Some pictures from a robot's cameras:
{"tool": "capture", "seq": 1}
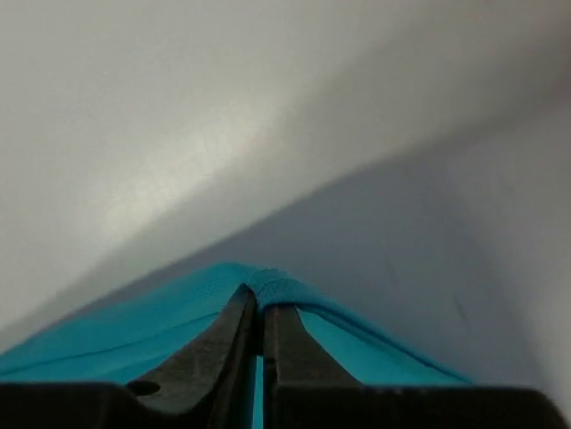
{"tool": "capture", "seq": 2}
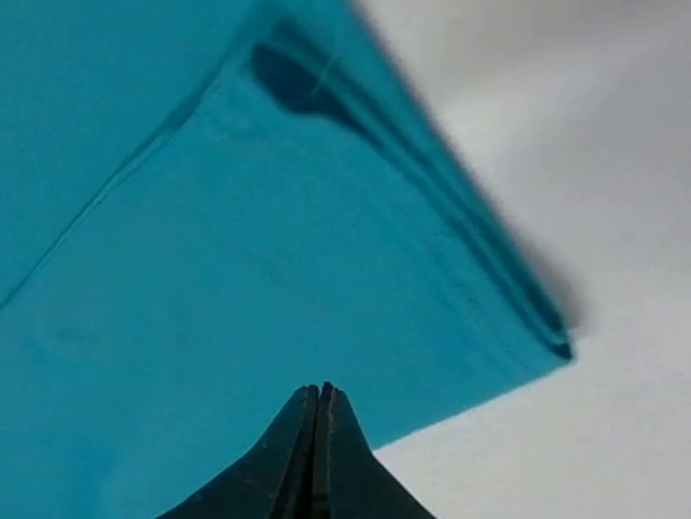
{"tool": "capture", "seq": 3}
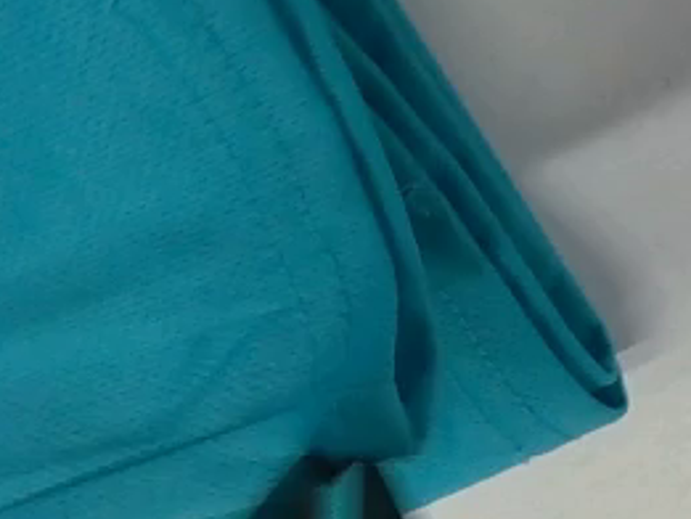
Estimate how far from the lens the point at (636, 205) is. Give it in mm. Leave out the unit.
176
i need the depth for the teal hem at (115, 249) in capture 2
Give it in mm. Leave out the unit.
237
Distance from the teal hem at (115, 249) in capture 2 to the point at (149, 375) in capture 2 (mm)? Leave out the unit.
54
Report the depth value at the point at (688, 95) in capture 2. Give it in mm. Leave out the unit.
183
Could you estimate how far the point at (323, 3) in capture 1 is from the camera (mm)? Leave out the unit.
202
